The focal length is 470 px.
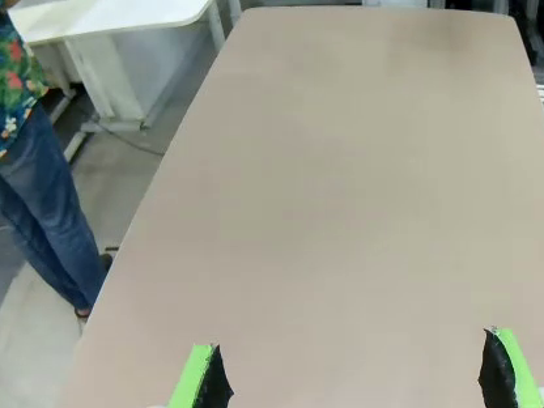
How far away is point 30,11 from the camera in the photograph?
140.0 cm

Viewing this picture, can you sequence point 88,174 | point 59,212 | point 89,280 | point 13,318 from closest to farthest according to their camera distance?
1. point 59,212
2. point 89,280
3. point 13,318
4. point 88,174

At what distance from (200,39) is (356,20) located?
2097 millimetres

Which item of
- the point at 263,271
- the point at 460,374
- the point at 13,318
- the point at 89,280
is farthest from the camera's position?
the point at 13,318

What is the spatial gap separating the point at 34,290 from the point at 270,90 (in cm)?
150.2

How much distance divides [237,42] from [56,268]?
92.9 cm

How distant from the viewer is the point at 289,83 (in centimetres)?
82.6

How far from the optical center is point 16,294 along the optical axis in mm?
1794

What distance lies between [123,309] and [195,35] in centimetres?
250.7

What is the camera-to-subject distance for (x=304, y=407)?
459mm

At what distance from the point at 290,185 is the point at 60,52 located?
7.399 ft

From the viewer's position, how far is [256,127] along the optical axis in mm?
759

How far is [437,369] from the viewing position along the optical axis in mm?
458

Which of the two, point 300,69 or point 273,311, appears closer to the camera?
point 273,311

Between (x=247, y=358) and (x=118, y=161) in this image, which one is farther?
(x=118, y=161)

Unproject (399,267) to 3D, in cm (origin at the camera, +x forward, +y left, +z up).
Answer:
(54.9, -15.2, -7.6)

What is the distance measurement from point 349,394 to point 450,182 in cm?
32.4

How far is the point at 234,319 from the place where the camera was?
0.541 meters

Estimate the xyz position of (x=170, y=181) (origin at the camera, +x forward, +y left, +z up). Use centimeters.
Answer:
(71.0, 15.4, 3.5)

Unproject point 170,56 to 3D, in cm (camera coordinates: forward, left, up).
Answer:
(254.2, 57.6, 82.3)

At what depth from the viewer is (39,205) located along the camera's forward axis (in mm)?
1121

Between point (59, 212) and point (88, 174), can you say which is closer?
point (59, 212)

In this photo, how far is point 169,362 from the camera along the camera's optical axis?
20.34 inches
